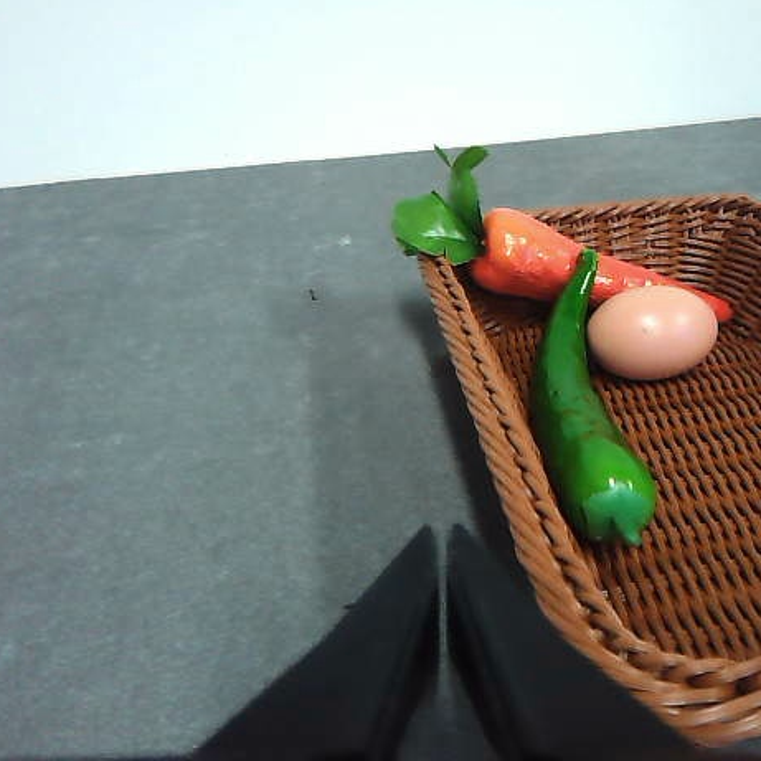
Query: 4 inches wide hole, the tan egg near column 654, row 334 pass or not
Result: yes
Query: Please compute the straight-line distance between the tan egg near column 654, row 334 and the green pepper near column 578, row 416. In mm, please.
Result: I get 73 millimetres.
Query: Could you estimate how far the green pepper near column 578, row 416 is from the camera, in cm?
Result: 28.9 centimetres.
